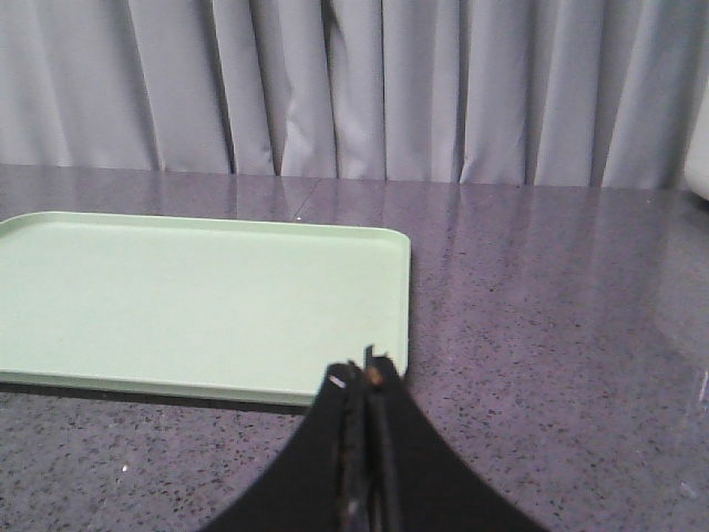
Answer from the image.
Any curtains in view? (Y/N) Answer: Y
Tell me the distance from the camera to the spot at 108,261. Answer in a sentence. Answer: The camera is 44.7 centimeters from the spot at 108,261.
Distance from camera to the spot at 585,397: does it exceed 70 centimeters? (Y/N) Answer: N
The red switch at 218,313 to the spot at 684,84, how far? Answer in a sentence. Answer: The camera can't see the red switch from here.
